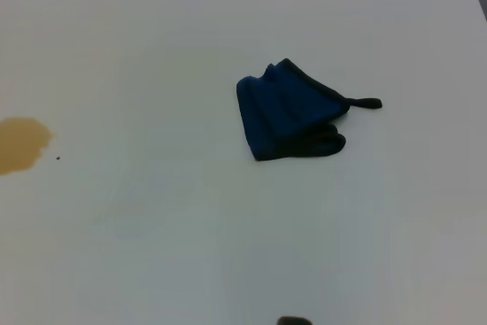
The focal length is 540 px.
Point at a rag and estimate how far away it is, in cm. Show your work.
Location: (288, 110)
Opposite edges: (240, 112), (381, 102)
Apparent size = √((381 - 240)² + (112 - 102)²) = 141 px
True size ≈ 16.1 cm
Distance = focal length · true size / apparent size = 540 · 16.1 / 141 = 61.7 cm
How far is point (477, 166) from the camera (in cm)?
56.8
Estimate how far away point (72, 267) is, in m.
0.524
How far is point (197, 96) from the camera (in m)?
0.641
